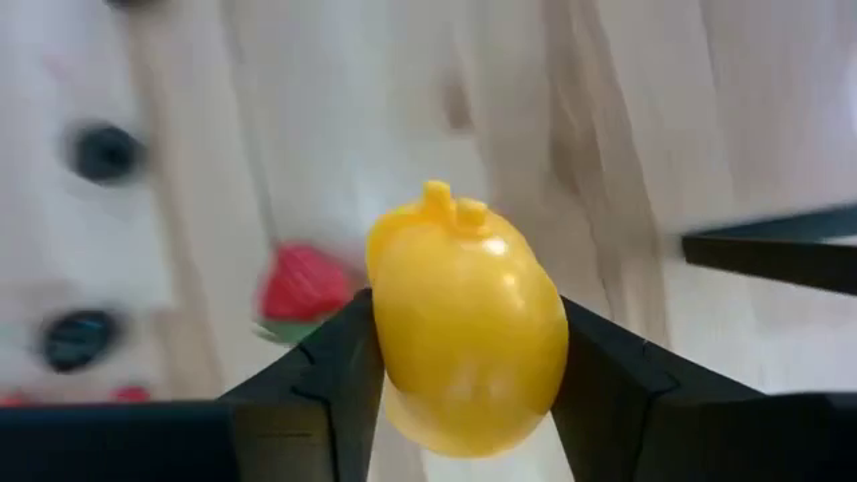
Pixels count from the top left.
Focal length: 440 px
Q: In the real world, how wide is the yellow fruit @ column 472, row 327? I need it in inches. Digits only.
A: 1.4
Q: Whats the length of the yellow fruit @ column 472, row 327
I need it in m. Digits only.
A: 0.051
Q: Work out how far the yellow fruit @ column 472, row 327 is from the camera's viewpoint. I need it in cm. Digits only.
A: 7.8
